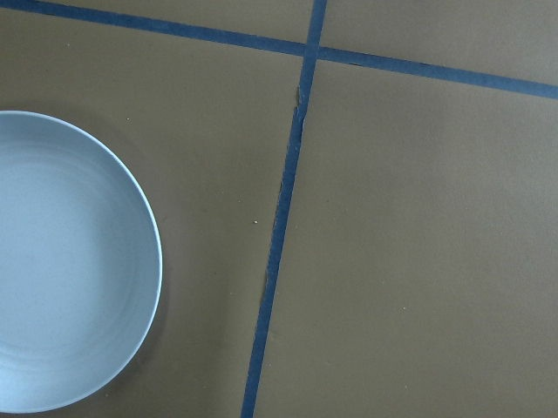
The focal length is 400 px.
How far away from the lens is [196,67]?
32.0cm

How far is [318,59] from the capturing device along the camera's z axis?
0.32 meters

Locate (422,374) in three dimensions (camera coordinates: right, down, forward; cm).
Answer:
(11.5, 13.5, 32.7)

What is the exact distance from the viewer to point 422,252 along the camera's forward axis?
0.32m

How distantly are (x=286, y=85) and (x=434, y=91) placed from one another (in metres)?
0.12

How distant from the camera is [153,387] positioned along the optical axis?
1.088ft

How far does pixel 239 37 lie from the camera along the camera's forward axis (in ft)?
1.04

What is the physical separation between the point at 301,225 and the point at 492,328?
17.5 centimetres

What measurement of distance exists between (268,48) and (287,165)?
0.308 feet

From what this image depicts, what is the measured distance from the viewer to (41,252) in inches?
12.58

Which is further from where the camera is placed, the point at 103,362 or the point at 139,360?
the point at 139,360

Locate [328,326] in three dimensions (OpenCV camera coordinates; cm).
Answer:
(3.9, 9.6, 32.7)

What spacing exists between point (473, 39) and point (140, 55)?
26.3cm

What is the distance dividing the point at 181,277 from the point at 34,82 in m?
0.20

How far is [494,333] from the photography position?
1.065ft

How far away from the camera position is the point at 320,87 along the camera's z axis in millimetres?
319

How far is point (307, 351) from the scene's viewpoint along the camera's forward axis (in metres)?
0.33

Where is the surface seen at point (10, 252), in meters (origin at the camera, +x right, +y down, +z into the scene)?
(-0.214, 0.035, 0.318)

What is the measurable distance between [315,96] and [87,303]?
24.4 centimetres
